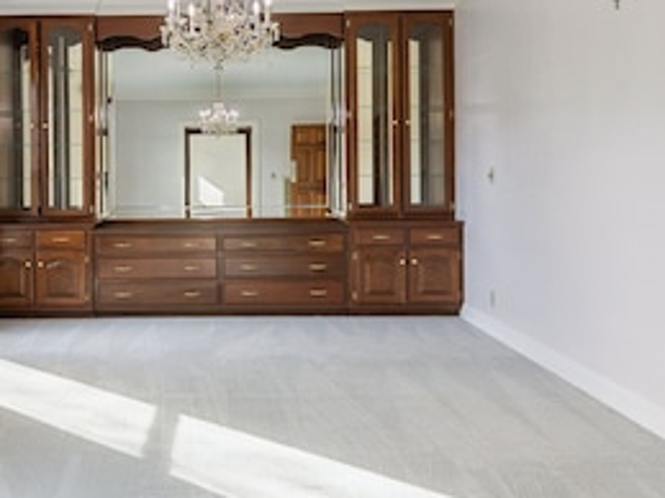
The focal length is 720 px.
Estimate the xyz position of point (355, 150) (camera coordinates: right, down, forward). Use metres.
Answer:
(0.15, -0.82, 5.99)

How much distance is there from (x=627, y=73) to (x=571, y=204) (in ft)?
2.87

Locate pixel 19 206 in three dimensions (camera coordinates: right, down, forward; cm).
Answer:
(-259, -34, 559)

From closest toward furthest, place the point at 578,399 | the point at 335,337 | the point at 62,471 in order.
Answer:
the point at 62,471, the point at 578,399, the point at 335,337

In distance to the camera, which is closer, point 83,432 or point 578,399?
point 83,432

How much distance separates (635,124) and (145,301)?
12.3 ft

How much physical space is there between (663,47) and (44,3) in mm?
4413

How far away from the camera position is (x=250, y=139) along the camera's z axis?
9.06 meters

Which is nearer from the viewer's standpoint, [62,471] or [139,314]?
[62,471]

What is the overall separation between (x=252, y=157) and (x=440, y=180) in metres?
3.52

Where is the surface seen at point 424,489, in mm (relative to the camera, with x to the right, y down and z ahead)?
(305, 861, 2808)

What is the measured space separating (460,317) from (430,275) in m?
0.39

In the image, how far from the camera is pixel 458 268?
6.04m

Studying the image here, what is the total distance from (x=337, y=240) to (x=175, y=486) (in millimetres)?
3494

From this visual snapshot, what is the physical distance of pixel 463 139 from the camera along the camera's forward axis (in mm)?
5965

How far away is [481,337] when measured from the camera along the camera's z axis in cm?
535

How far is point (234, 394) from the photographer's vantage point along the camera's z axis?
3.82 metres

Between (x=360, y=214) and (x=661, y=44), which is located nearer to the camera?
(x=661, y=44)

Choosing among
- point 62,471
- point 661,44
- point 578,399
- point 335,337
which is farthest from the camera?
point 335,337

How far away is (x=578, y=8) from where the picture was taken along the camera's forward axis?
160 inches

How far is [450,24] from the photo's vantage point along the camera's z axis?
19.7 feet

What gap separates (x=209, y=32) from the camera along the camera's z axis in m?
3.53

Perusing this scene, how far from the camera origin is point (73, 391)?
372 centimetres
